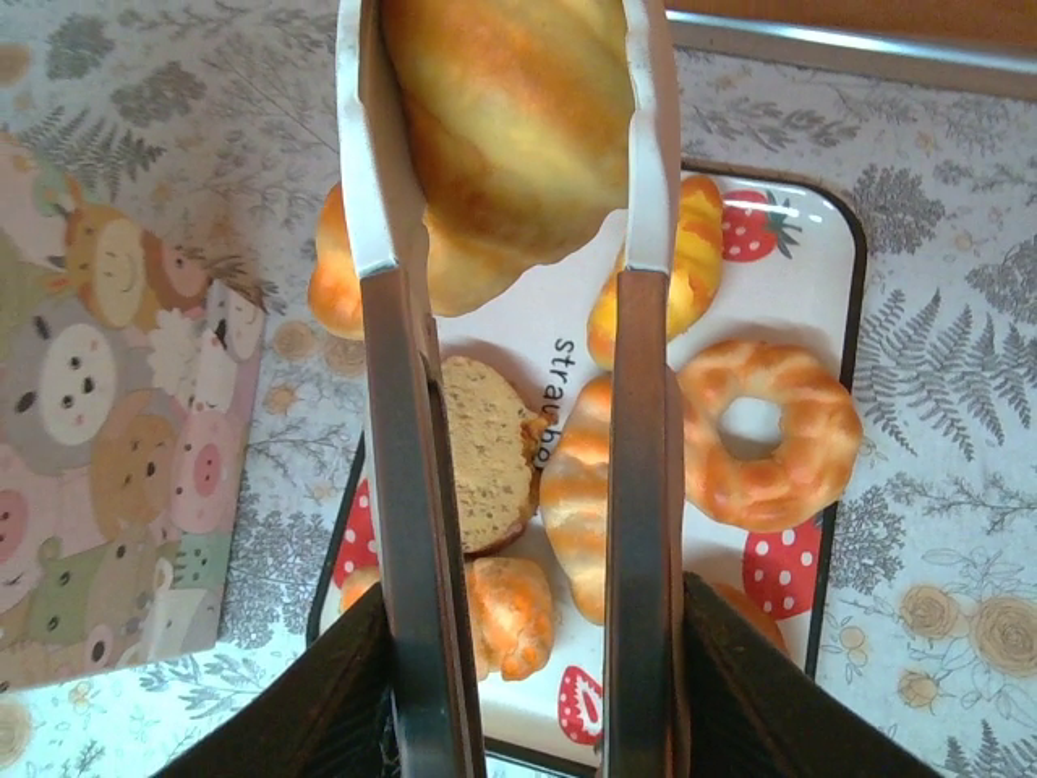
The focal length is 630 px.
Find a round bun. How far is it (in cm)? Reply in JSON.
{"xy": [757, 495], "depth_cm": 32.5}
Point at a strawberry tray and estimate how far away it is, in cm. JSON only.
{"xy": [794, 239], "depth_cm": 38.5}
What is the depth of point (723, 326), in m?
0.378
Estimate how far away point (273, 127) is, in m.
0.452
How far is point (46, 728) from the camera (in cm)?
36.5
